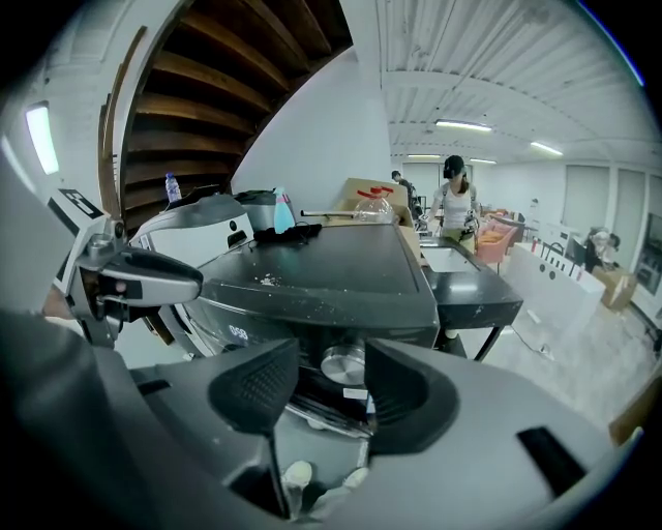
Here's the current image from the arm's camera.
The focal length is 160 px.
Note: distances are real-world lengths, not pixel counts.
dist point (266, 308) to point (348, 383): 0.149 meters
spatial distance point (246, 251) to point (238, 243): 0.309 meters
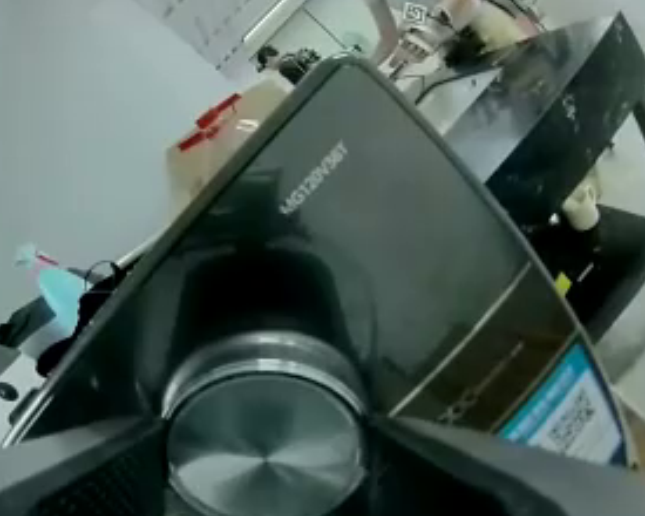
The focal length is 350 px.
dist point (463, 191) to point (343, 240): 0.042 meters
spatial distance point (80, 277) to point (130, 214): 1.058 meters
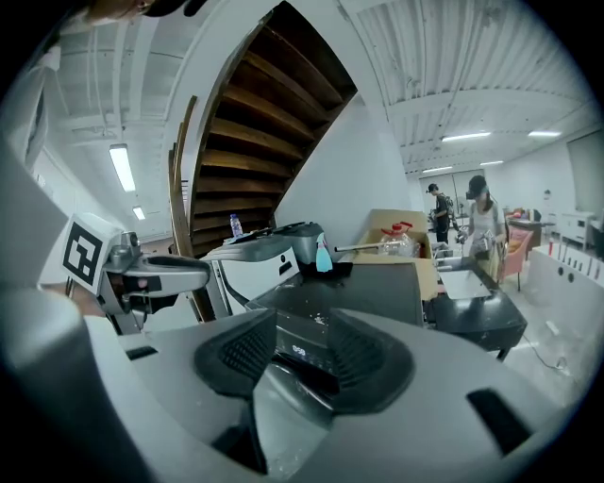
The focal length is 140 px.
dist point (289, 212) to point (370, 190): 1.140 meters
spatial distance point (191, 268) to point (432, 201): 7.345 meters
